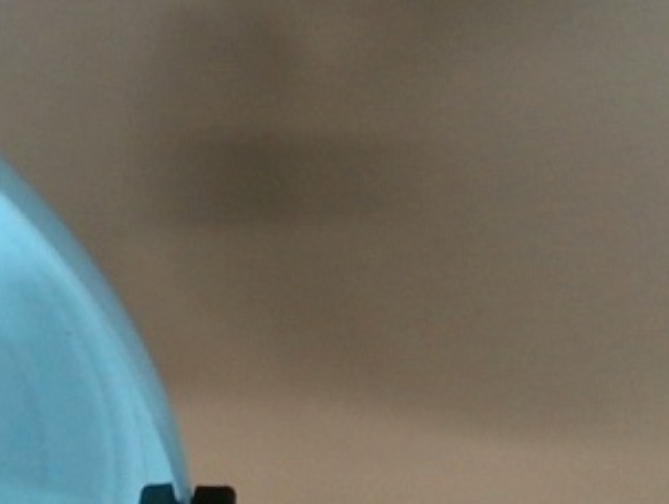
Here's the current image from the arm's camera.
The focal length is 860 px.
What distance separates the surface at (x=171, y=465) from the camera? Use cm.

15.8

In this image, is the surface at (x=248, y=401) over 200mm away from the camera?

Yes

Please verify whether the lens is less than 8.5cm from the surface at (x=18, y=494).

No

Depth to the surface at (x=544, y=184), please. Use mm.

283

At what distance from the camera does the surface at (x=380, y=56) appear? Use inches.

10.8

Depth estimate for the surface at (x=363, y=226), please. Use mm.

306

